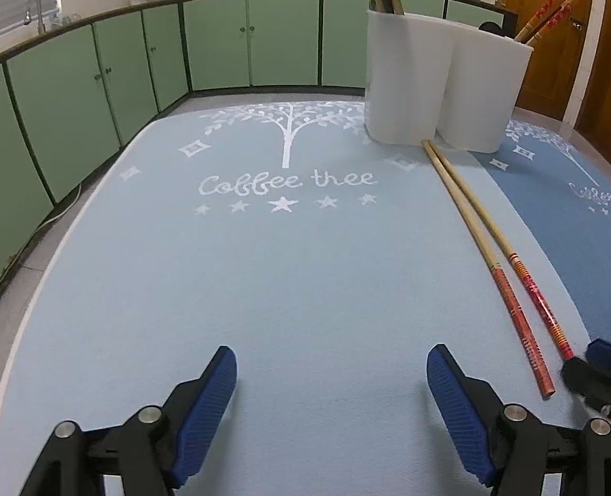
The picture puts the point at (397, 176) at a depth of twenty-three centimetres.
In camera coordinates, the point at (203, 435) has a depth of eight centimetres.
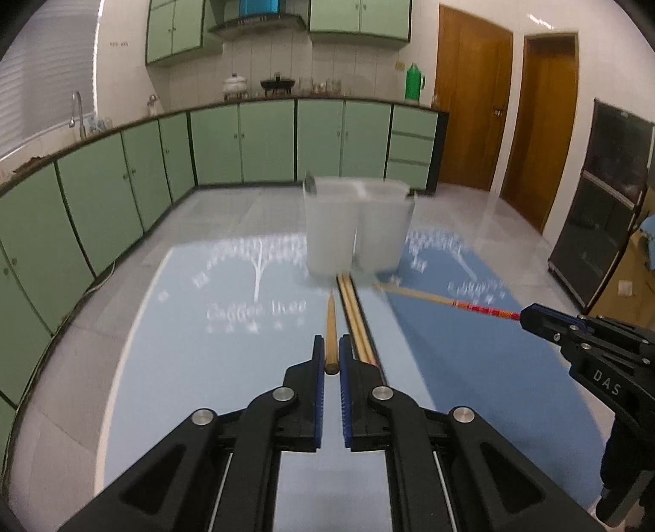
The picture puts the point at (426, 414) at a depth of seven centimetres.
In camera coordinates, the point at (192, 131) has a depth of one hundred eighty centimetres.
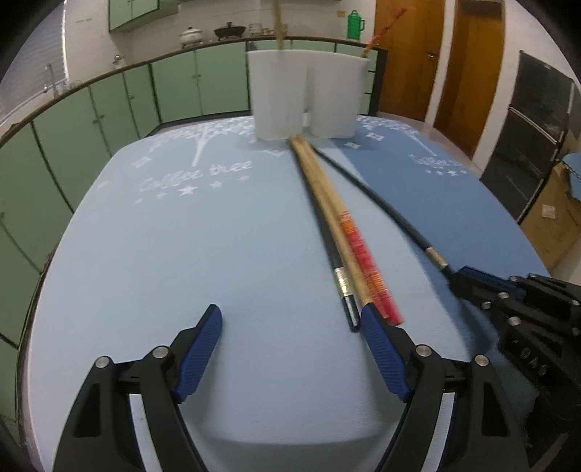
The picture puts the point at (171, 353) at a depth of seven centimetres.
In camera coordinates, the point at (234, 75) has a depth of one hundred forty-five centimetres.
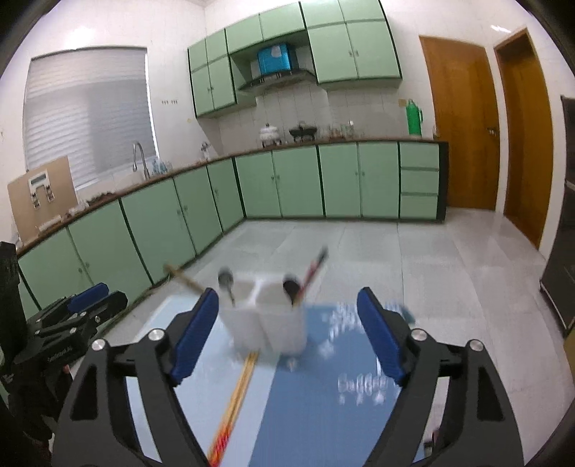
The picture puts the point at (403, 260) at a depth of one hundred thirty-five centimetres.
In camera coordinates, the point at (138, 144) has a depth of one hundred forty-nine centimetres.
